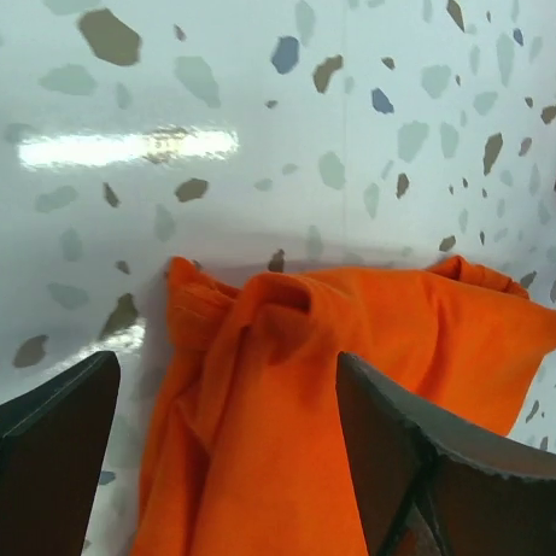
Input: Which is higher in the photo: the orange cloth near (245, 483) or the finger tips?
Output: The finger tips
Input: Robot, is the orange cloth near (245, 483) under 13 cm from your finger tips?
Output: Yes
